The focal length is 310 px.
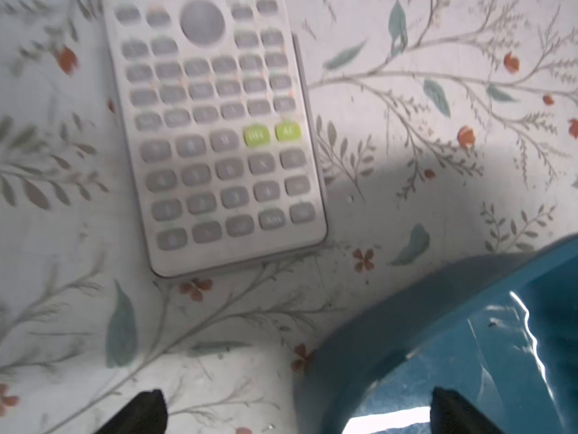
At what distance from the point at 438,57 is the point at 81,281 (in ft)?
0.669

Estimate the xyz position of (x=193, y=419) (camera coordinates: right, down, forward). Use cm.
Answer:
(-4.2, 8.4, 13.3)

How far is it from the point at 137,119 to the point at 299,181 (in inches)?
2.74

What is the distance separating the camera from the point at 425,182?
162 millimetres

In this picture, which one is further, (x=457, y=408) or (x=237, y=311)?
(x=237, y=311)

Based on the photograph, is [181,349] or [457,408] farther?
[181,349]

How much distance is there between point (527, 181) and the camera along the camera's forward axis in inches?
6.82

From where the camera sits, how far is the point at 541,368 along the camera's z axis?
0.161 meters

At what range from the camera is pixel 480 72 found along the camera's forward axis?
0.568ft

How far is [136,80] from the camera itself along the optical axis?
127 millimetres

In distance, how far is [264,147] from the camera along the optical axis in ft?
0.439

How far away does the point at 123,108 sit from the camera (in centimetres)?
12.5

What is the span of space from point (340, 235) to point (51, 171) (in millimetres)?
131

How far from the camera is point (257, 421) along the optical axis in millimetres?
138

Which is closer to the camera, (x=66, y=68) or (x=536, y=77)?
(x=66, y=68)

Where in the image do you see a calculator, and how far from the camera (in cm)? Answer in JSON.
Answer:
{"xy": [220, 126], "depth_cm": 13.1}

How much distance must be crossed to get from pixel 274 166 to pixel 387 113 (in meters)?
0.070

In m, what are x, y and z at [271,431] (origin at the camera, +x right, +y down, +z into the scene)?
(-0.008, 0.094, 0.138)
